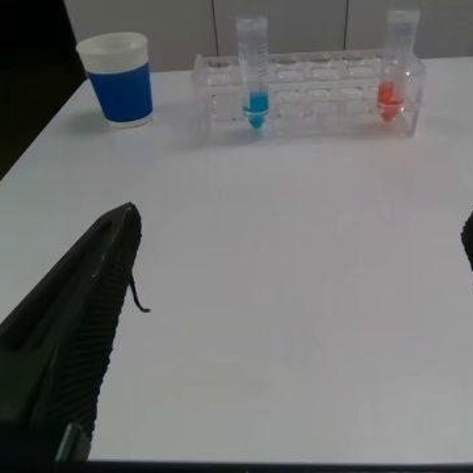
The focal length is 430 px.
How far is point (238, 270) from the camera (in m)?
0.318
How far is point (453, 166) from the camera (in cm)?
41.7
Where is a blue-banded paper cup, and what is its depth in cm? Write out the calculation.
Pixel: (113, 53)
Endpoints: (111, 33), (117, 126)
Size in the image = sqrt((117 - 111)**2 + (126 - 33)**2) = 93 px
Physical size ~ 10.4 cm
Depth = focal length * physical size / size in the image = 430 * 10.4 / 93 = 48.1 cm
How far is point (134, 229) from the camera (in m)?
0.111
